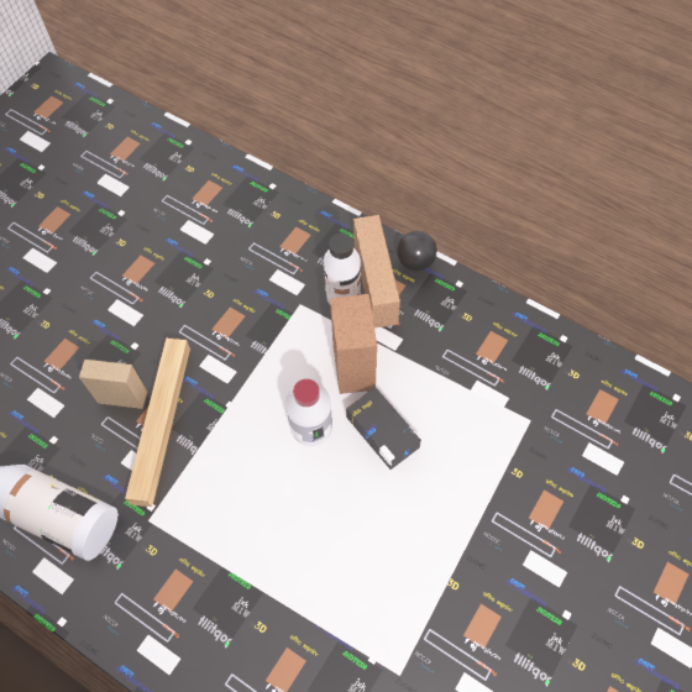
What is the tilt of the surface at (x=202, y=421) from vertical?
90°.
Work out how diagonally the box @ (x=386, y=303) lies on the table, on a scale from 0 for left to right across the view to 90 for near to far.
80°.
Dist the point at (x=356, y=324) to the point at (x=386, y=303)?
3.9 inches.
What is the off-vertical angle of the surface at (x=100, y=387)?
0°.
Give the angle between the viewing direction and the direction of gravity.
27°.
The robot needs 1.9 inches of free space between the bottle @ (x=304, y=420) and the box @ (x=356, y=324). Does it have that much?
No.
